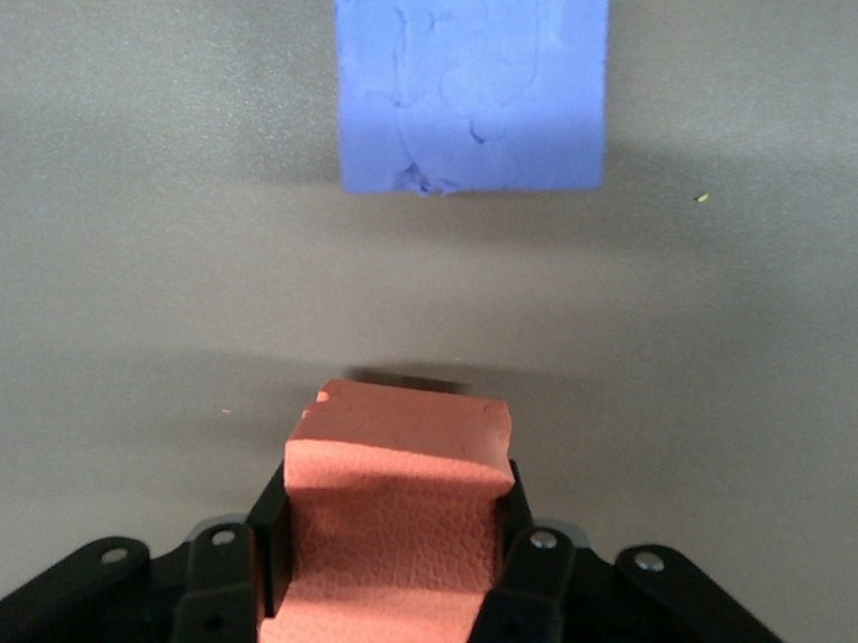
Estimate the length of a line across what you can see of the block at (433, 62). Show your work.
True size: about 5.9 cm
Edge pixels: (338, 62), (603, 62)
Size in pixels = 603 - 338 = 265 px
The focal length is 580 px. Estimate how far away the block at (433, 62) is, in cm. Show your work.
Distance = focal length * true size / size in pixels = 580 * 5.9 / 265 = 12.9 cm
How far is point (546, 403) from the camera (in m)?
0.211
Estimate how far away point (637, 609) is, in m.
0.100
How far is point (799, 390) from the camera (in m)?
0.210
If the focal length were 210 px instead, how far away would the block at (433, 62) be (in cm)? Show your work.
Distance = focal length * true size / size in pixels = 210 * 5.9 / 265 = 4.7 cm
